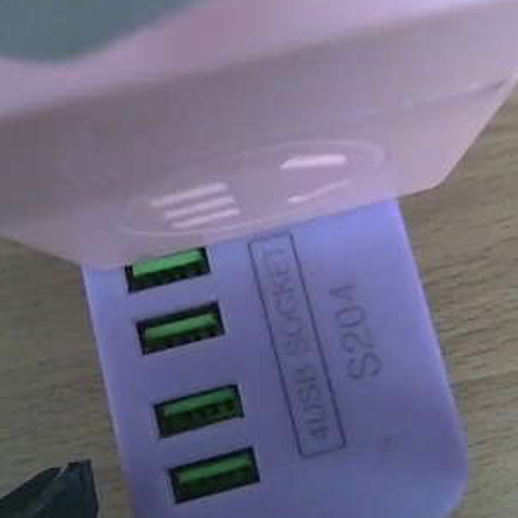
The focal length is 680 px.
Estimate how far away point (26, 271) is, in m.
0.131
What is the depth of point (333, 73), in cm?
5.1
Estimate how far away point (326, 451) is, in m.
0.096
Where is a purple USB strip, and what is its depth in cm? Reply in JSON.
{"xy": [288, 430], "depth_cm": 9.7}
